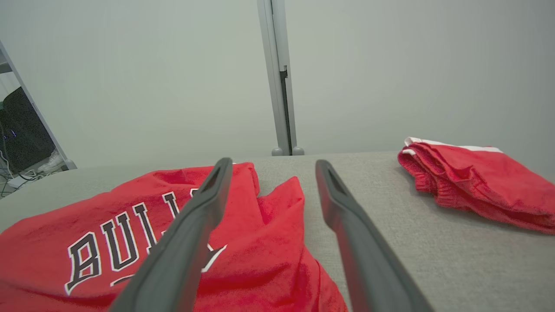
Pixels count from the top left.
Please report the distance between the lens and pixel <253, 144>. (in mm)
717 millimetres.
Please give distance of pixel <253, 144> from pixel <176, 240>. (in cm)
65.7 centimetres.
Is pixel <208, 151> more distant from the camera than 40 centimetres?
Yep.
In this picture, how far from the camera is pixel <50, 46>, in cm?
66.6 centimetres.
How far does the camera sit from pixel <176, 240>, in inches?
2.5 inches.
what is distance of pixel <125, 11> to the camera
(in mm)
581 millimetres.
